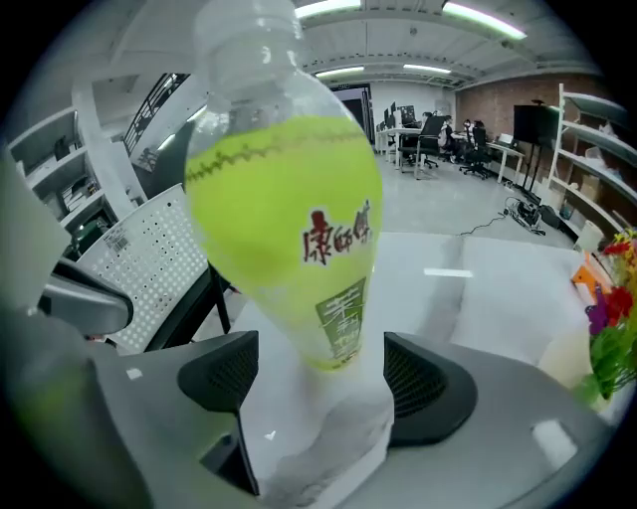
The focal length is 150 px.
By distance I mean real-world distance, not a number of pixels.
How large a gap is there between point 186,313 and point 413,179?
2666 millimetres

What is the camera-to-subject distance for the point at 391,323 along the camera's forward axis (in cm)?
16.0

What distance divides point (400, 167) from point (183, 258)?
10.073ft

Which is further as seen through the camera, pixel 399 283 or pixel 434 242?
pixel 434 242

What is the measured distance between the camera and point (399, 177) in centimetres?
198.5

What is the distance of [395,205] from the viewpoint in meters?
1.29

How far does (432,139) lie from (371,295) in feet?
8.42

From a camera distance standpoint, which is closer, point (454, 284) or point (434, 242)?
point (454, 284)

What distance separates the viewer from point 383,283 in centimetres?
20.3

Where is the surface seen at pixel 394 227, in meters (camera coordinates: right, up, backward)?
(0.562, 0.241, -1.037)

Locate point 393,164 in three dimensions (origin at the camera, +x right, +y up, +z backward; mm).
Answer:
(1605, 2052, -2727)

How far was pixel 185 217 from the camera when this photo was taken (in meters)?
0.27

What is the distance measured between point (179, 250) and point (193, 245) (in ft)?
0.12

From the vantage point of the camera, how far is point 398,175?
80.71 inches

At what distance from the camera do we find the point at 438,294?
17.1 cm

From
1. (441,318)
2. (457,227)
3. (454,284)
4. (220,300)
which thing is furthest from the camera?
(457,227)

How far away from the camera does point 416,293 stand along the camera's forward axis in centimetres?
18.0
